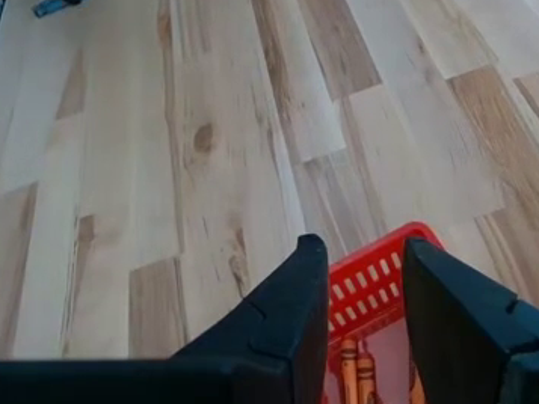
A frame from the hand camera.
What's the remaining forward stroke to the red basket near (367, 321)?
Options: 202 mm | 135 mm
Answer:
135 mm
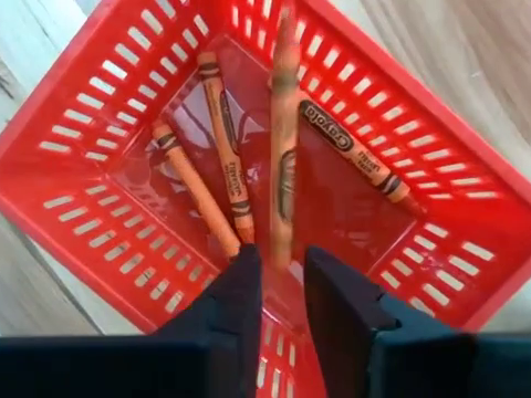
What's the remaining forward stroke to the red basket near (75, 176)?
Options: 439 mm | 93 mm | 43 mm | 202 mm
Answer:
43 mm
